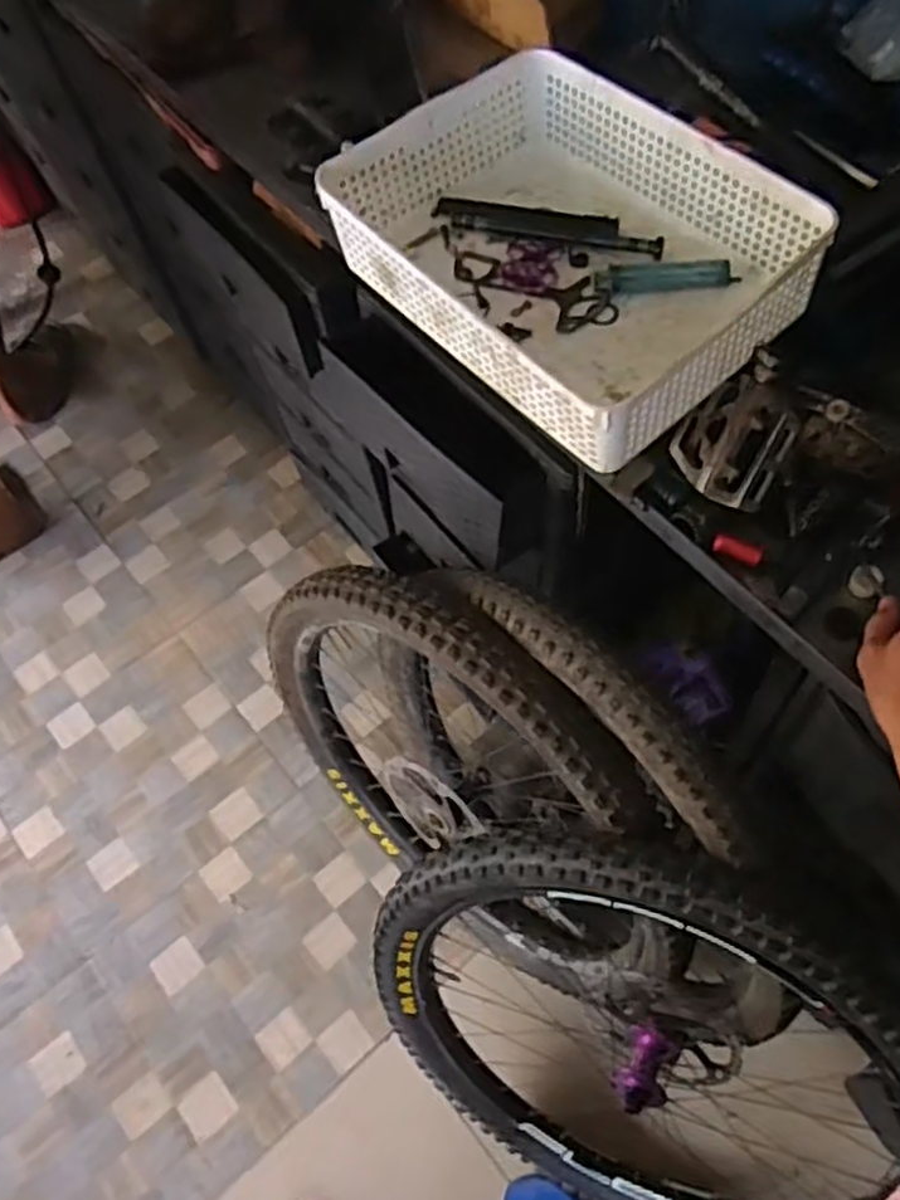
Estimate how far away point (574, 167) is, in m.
0.64
